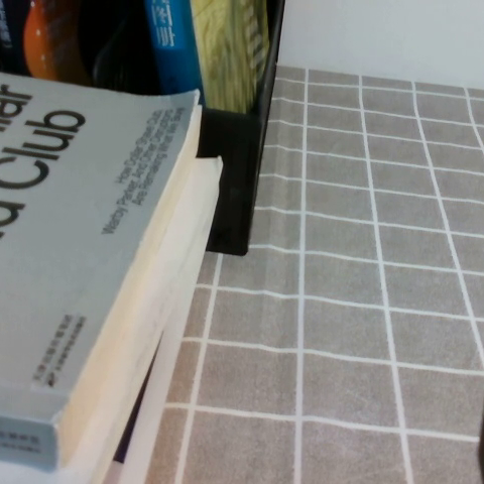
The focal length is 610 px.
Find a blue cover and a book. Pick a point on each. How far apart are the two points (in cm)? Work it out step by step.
Blue cover: at (168, 15), depth: about 33.4 cm
Book: at (77, 170), depth: about 24.2 cm
Offset across the image: about 9.9 cm
Depth offset = 33.4 - 24.2 = 9.2 cm
Straight-line distance = sqrt(offset across the image^2 + depth offset^2) = sqrt(9.9^2 + 9.2^2) = 13.5 cm
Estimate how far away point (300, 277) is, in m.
0.358
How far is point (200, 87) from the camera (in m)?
0.371
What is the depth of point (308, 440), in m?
0.278
